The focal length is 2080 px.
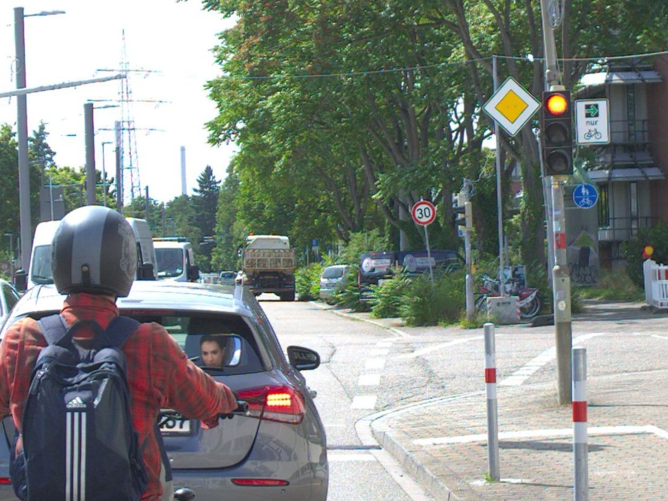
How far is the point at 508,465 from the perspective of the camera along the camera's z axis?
48.5 feet

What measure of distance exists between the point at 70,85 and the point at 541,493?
110 feet

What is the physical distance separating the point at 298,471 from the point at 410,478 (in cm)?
629

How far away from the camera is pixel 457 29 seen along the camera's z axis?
6482 cm

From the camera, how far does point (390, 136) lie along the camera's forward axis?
7754 cm

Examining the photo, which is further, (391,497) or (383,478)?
(383,478)

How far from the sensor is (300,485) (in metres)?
9.08

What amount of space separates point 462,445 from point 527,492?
3.52m

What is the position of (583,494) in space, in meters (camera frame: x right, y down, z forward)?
(1.53, 1.48, 12.72)

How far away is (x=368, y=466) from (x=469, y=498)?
3.34 metres

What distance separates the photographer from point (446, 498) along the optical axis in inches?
551

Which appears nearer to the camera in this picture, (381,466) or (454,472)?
(454,472)

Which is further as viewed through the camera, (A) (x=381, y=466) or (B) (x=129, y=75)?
(B) (x=129, y=75)

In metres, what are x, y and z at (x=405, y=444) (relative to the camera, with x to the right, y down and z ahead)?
(0.60, 1.63, 17.53)

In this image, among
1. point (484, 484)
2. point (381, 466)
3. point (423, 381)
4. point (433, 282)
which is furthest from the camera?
point (433, 282)

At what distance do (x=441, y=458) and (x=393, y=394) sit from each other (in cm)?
845

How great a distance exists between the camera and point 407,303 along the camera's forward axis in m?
60.7

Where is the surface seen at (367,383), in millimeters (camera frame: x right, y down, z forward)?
(407, 1611, 25427)

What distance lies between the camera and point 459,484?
44.3ft

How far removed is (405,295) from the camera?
200 ft

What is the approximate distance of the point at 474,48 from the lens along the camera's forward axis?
6454cm

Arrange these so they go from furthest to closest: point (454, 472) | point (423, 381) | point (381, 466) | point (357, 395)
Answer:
point (423, 381), point (357, 395), point (381, 466), point (454, 472)

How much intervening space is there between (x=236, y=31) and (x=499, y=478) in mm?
54687
